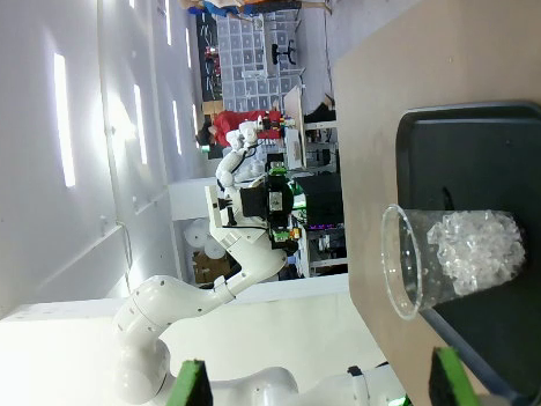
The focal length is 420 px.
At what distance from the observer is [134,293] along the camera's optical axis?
83.0 cm

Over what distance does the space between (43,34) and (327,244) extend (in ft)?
9.36

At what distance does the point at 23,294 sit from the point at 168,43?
16.150 feet

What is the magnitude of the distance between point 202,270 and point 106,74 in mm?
3722

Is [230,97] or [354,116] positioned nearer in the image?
[354,116]

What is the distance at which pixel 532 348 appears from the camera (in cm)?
28.4

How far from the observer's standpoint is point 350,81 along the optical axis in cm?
81.2

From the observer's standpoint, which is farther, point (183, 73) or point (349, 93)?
point (183, 73)

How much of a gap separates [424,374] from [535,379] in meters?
0.28

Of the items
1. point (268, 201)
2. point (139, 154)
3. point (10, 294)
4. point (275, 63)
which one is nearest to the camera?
point (268, 201)

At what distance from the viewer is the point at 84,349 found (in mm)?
1894

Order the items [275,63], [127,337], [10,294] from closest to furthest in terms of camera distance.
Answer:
[127,337]
[10,294]
[275,63]

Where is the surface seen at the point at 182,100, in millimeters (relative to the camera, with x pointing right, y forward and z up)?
(-1478, 6682, 1728)

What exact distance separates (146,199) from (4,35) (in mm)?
2902

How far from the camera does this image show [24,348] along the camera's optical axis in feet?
6.14

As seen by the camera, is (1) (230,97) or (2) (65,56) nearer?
(2) (65,56)

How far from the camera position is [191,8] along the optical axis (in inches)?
170.98

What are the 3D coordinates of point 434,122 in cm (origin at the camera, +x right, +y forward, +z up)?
(19.0, 45.3, 9.7)

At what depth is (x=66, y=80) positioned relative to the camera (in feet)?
10.02

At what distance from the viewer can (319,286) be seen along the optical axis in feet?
6.54

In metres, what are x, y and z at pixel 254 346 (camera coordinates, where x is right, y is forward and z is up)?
(-0.078, 1.891, -0.682)

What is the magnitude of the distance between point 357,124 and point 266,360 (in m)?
1.45

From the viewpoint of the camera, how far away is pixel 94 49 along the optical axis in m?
3.61
